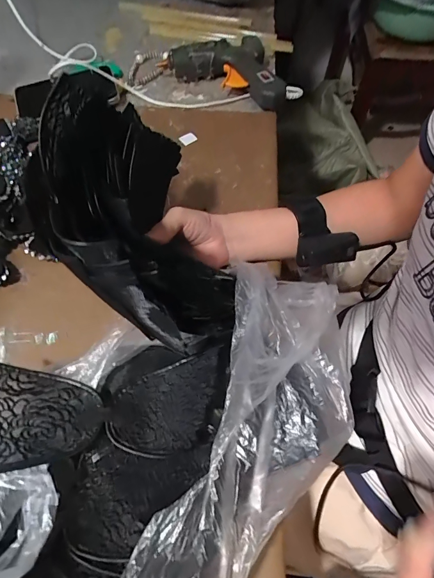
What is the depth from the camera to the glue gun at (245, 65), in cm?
57.6
